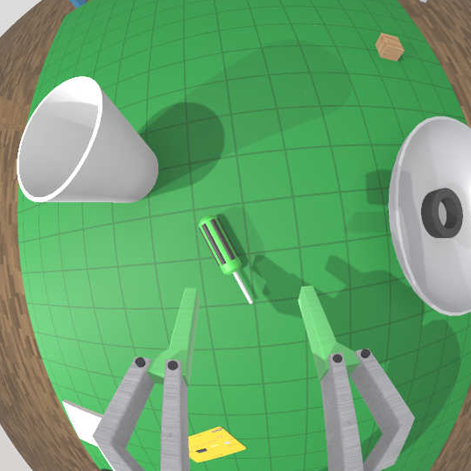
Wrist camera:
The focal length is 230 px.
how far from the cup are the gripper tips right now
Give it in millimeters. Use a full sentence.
Right now, the cup is 195 millimetres from the gripper tips.
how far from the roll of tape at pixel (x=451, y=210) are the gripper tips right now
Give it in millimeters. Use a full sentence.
Right now, the roll of tape is 231 millimetres from the gripper tips.
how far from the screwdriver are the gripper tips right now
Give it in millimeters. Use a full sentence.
Right now, the screwdriver is 64 millimetres from the gripper tips.
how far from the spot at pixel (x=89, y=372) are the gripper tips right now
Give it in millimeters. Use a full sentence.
Right now, the spot at pixel (x=89, y=372) is 264 millimetres from the gripper tips.
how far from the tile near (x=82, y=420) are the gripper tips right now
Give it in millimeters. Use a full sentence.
Right now, the tile near (x=82, y=420) is 363 millimetres from the gripper tips.
